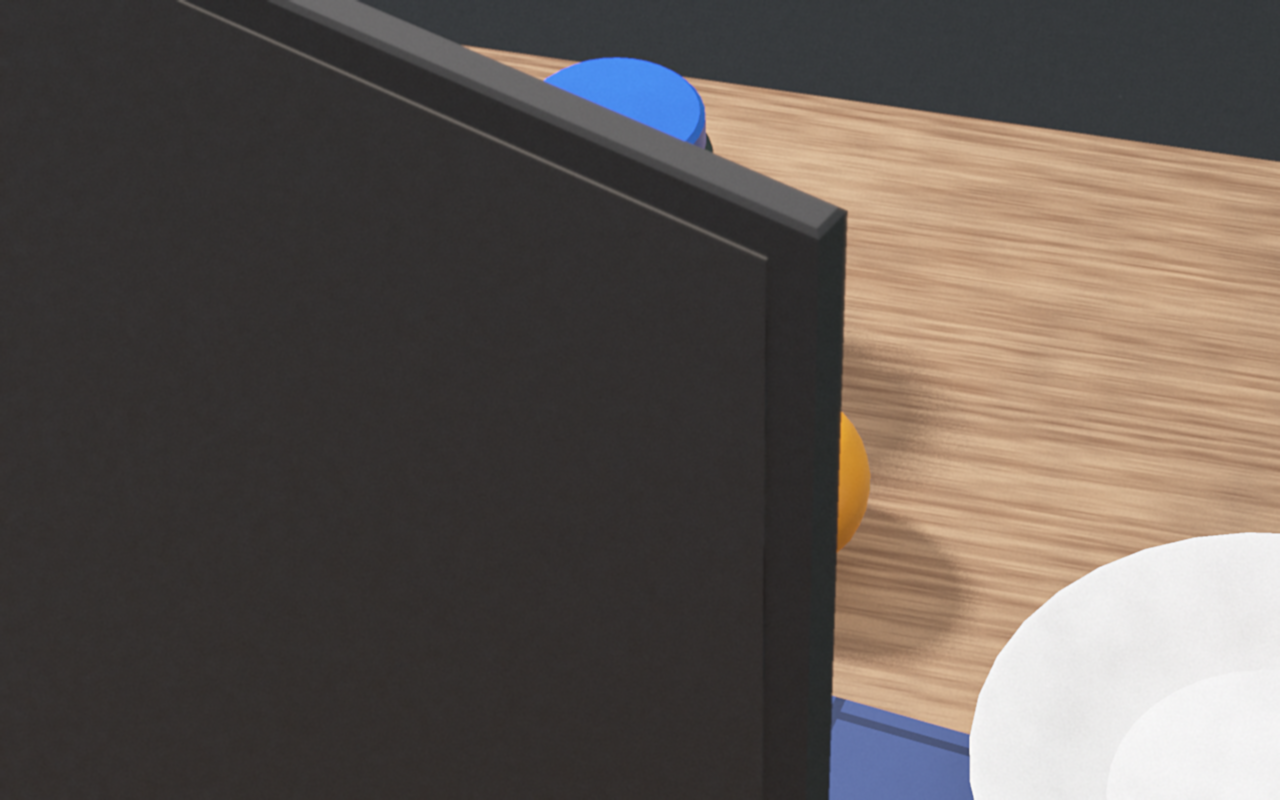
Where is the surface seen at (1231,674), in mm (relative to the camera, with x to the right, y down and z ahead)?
(191, 89, 1006)

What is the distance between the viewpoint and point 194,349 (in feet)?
1.918

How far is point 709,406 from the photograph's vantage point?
50.1 cm

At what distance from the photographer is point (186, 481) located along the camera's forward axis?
61.6cm

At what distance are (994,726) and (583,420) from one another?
47.3cm

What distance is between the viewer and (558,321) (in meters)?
0.511

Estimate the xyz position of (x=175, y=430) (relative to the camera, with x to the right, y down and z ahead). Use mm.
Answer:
(-90, 6, 607)

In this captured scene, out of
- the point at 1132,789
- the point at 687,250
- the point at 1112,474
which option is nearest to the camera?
the point at 687,250

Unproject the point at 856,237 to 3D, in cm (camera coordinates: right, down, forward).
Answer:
(8.1, -6.1, 117.2)

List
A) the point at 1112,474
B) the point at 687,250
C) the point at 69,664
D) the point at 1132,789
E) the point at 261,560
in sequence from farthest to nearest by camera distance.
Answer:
the point at 1112,474 > the point at 1132,789 > the point at 69,664 > the point at 261,560 > the point at 687,250

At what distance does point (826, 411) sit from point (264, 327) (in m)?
0.124

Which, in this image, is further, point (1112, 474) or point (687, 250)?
point (1112, 474)

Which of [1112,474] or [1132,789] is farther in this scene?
[1112,474]

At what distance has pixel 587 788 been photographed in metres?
0.594

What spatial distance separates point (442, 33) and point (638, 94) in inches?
60.79

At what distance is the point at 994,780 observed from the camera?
3.136 ft

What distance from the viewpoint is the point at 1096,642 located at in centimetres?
100.3

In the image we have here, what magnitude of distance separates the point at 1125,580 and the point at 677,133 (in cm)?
21.1

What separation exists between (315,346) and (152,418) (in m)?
0.063

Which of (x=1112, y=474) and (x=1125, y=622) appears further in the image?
(x=1112, y=474)

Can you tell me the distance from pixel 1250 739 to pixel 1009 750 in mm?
81

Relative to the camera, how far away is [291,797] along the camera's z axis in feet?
2.197

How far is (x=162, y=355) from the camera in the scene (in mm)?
593
